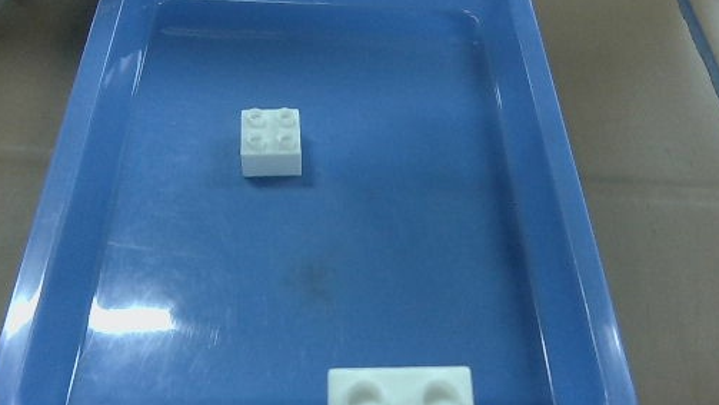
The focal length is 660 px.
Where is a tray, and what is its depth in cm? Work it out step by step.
Pixel: (190, 301)
Edge pixels: (37, 213), (586, 213)
Apparent size = 586 - 37 = 549 px
Actual size: about 26.5 cm
Distance = focal length * actual size / apparent size = 660 * 26.5 / 549 = 31.9 cm
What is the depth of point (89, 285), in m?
0.321
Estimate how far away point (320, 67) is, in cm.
41.9
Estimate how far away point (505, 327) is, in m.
0.323
